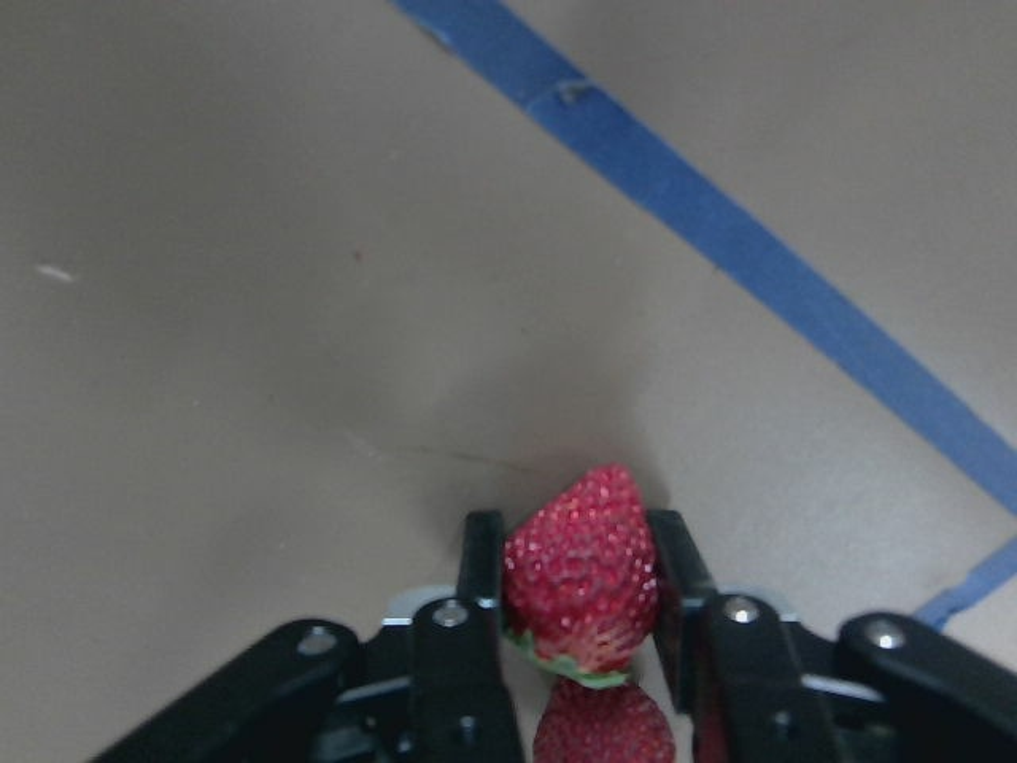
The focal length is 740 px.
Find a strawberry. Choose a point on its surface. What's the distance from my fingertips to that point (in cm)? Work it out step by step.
Where the fingertips would meet: pixel (574, 559), depth ≈ 15.9 cm
Strawberry: pixel (577, 580), depth ≈ 12.7 cm
Forward = object depth - fingertip depth = 12.7 - 15.9 = -3.2 cm
Right of the fingertips ≈ -0.2 cm
Down from the fingertips ≈ -0.4 cm
Straight-line distance = √(forward² + right² + down²) = √((-3.2)² + (-0.2)² + (-0.4)²) = 3.2 cm
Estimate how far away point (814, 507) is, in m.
0.152
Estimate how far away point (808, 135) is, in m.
0.117
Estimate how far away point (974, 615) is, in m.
0.168
